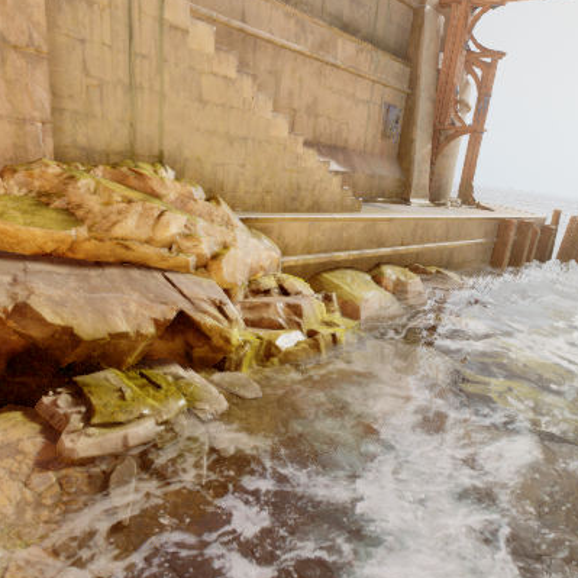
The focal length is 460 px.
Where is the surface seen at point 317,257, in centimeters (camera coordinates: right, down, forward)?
(53, -53, 796)

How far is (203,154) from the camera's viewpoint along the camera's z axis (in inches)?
248

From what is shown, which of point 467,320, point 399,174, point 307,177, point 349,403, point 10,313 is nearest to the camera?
point 10,313

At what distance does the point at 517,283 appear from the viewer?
15.1m

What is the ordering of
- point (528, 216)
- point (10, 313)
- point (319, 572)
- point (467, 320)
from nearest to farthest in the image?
point (319, 572) < point (10, 313) < point (467, 320) < point (528, 216)

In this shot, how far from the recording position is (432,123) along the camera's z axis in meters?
14.0

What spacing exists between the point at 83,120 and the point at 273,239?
300 cm

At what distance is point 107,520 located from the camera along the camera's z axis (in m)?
3.25

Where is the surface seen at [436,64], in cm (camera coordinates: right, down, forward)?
(438, -655, 1366)

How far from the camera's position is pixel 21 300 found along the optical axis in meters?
4.12

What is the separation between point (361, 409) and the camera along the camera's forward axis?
5.00 metres

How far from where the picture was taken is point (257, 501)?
3.67m

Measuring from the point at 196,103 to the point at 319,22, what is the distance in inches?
235

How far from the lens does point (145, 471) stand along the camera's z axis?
12.1 feet

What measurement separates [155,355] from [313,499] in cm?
214

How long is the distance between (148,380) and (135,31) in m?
3.76

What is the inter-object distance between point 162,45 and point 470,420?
5.56 m

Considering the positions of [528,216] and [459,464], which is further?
[528,216]

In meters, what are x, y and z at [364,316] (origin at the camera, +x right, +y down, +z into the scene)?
(1.30, 0.48, 7.73)

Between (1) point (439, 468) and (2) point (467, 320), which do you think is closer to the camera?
(1) point (439, 468)

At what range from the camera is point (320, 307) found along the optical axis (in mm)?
7138

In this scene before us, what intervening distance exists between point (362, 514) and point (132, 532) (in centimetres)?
175

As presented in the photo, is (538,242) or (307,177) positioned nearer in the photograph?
(307,177)
